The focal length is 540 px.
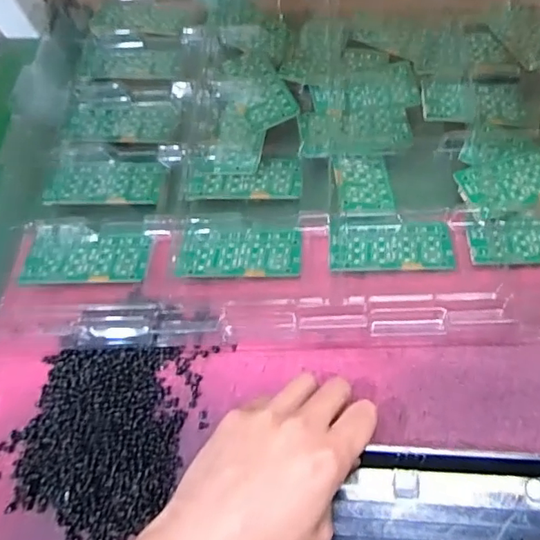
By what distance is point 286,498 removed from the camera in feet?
0.97

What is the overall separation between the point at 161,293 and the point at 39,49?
0.970 ft

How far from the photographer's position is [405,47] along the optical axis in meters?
0.48

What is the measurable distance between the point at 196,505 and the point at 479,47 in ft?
1.43

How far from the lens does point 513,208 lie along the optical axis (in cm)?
39.5

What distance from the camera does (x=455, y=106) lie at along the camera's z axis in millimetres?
445

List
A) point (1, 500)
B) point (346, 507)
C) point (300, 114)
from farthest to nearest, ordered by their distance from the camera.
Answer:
point (300, 114) → point (1, 500) → point (346, 507)

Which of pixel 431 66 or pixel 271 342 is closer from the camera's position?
pixel 271 342

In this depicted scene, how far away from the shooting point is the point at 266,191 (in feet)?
1.47

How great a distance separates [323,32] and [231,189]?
0.19 metres

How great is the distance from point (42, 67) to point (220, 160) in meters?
0.21

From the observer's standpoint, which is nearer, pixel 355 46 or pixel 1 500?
pixel 1 500

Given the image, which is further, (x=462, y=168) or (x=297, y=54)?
(x=297, y=54)

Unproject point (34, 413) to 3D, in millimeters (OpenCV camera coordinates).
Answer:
(-158, 95, 414)

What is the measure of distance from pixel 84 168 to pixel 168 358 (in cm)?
18.6

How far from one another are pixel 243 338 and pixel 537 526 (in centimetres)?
22.3

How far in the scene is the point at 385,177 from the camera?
438mm

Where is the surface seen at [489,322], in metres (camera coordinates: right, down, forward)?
(0.157, 0.036, 0.373)

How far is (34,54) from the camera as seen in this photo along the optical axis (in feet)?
1.76

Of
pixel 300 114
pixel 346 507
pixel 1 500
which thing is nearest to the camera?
pixel 346 507

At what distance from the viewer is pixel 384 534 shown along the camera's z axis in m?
0.34

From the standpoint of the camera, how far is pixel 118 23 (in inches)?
21.22

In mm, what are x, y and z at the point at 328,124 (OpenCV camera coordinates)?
(52, -128, 454)
